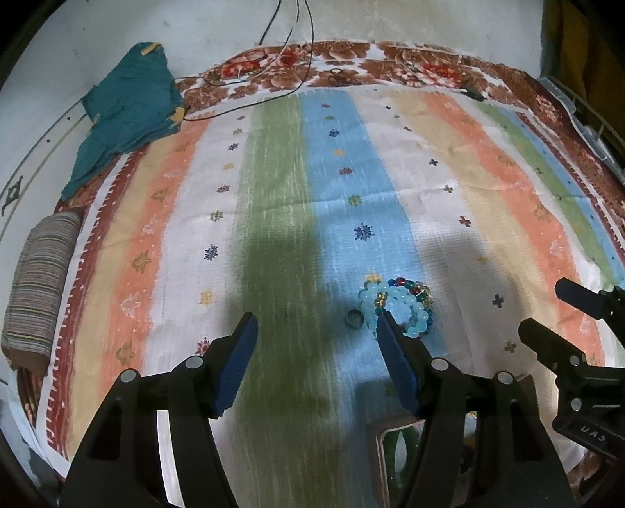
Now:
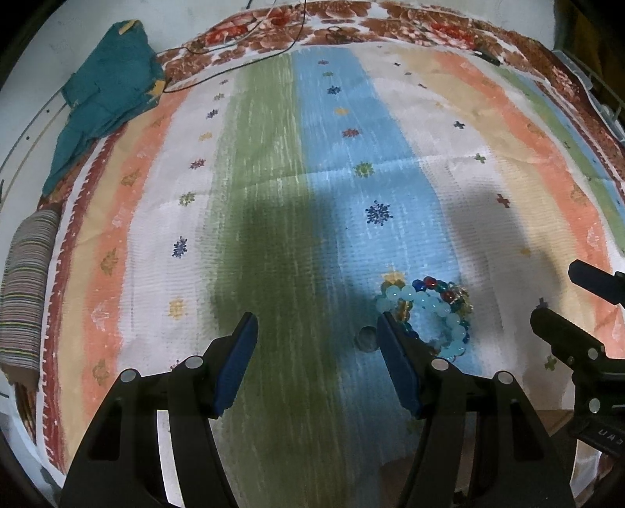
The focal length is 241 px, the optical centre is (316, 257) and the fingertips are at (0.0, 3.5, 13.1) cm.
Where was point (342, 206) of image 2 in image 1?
[337, 227]
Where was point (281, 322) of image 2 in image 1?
[291, 306]
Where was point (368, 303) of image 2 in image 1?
[354, 294]
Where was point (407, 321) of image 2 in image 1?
[383, 308]
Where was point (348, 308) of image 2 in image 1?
[340, 298]
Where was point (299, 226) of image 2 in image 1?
[305, 240]
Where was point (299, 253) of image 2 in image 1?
[304, 259]
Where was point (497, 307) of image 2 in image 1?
[456, 300]
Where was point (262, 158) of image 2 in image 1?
[277, 188]
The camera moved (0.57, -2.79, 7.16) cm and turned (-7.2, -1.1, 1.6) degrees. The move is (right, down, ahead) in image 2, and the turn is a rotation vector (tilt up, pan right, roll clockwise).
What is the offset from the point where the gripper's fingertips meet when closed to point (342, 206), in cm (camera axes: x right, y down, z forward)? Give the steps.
In image 1: (337, 227)
Lens distortion: small
Corrected for the turn = (337, 227) rotated by (7.2, 1.1, -1.6) degrees = (341, 195)
Parallax in y = 195 − 206 = -11 px
Pixels from centre = 195 − 257 = -62 px
Depth = (focal length × move down − pixels from centre × move ahead) / parallax = (241 × (-2.79) − (-62) × 7.16) / (-11) = (-672.39 − (-443.92)) / (-11) = -228.47 / (-11) = 20.8 cm
Right of the camera = (x − centre x) × depth / focal length = (342 − 316) × 20.8 / 241 = 2.2 cm
Down from the camera = (y − centre y) × depth / focal length = (206 − 257) × 20.8 / 241 = -4.4 cm
From the fingertips = (right, down, depth) − fingertips = (2.2, -4.4, 20.8) − (0.0, 3.5, 13.1) = (2.2, -7.9, 7.7) cm
Between the fingers? no
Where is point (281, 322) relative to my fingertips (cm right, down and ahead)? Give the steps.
In image 1: (291, 306)
Lens distortion: small
Corrected for the turn = (291, 306) rotated by (7.2, 1.1, -1.6) degrees = (297, 276)
Parallax in y = 276 − 322 = -46 px
Pixels from centre = 276 − 257 = 19 px
Depth = (focal length × move down − pixels from centre × move ahead) / parallax = (241 × (-2.79) − 19 × 7.16) / (-46) = (-672.39 − 136.04) / (-46) = -808.43 / (-46) = 17.6 cm
Right of the camera ≈ -2.6 cm
Down from the camera ≈ 4.9 cm
From the fingertips = (right, down, depth) − fingertips = (-2.6, 4.9, 17.6) − (0.0, 3.5, 13.1) = (-2.6, 1.4, 4.5) cm
Between the fingers? no
